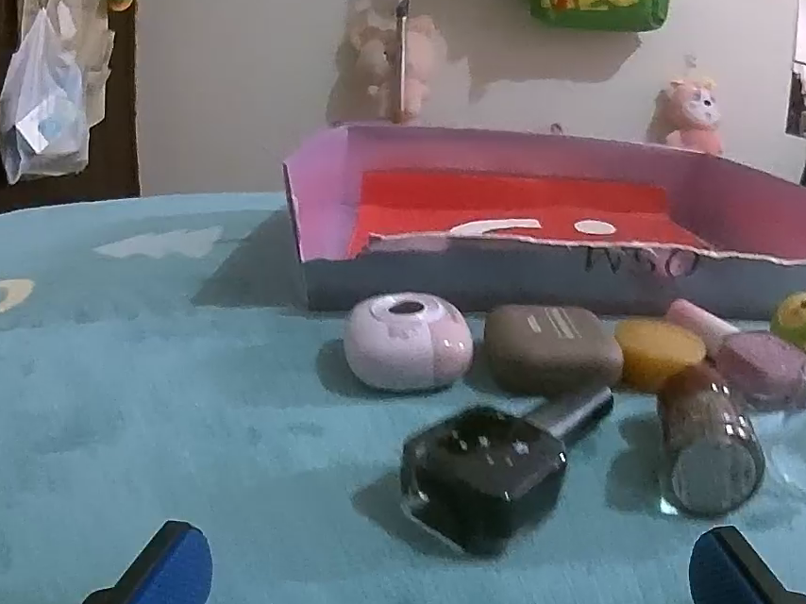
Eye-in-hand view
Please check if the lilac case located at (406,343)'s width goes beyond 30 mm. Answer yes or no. yes
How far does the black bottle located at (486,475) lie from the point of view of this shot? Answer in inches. Depth: 5.3 in.
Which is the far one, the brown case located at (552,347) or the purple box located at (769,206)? The farther one is the purple box.
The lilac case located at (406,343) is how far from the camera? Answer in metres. The lilac case located at (406,343) sits about 0.194 m away.
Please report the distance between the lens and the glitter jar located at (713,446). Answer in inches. Maybe 5.6 in.
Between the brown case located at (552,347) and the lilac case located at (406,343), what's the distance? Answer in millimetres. Estimated: 51 mm.
